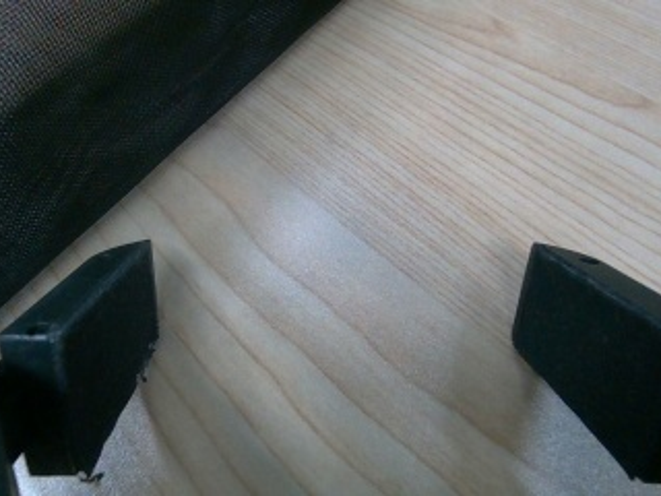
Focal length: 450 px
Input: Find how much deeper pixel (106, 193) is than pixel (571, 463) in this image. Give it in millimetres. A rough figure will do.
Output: roughly 27 millimeters
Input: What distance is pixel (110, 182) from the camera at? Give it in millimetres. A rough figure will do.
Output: roughly 132 millimeters
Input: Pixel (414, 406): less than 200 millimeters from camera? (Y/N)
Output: Y
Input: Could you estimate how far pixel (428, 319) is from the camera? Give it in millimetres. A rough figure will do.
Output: roughly 117 millimeters
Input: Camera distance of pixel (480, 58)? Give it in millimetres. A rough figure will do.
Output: roughly 148 millimeters
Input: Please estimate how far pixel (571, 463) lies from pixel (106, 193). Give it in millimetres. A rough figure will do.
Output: roughly 141 millimeters
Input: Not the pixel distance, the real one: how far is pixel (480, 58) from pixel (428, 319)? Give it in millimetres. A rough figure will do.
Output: roughly 88 millimeters
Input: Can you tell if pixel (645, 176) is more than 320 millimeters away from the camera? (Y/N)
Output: N
